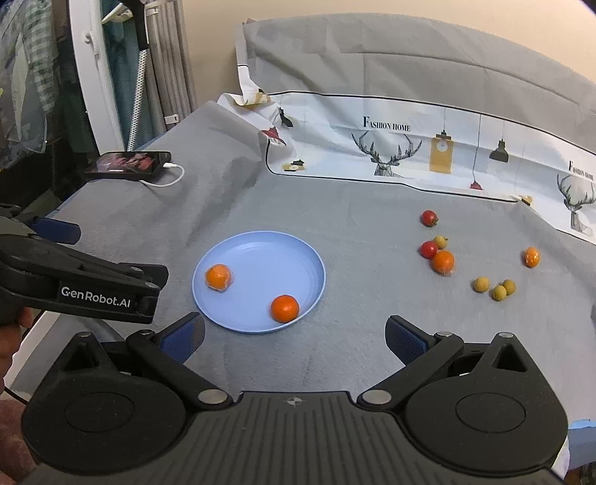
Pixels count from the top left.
1. For this image, determine the depth of the phone near (129, 163).
A. 0.607 m
B. 0.385 m
B
2. 0.3 m — is the blue plate near (261, 246) closer than that to the camera?
A. No
B. Yes
A
3. What's the z-distance of point (380, 90) from the camera?
A. 2.812 m
B. 1.290 m
C. 0.592 m
C
4. Let me know the depth of point (244, 105).
A. 0.360 m
B. 0.567 m
B
5. Find the real distance, not the image one, between point (244, 105) and the blue plate near (261, 246).
A. 0.522 m
B. 0.347 m
C. 0.230 m
D. 0.153 m
B
6. What's the distance from my viewpoint to point (292, 65)?
A. 0.181 m
B. 0.336 m
C. 0.098 m
D. 0.623 m
D
7. What is the distance between the phone near (129, 163) and point (292, 65), measured point to point?
A. 0.163 m
B. 0.868 m
C. 0.285 m
D. 0.497 m
D
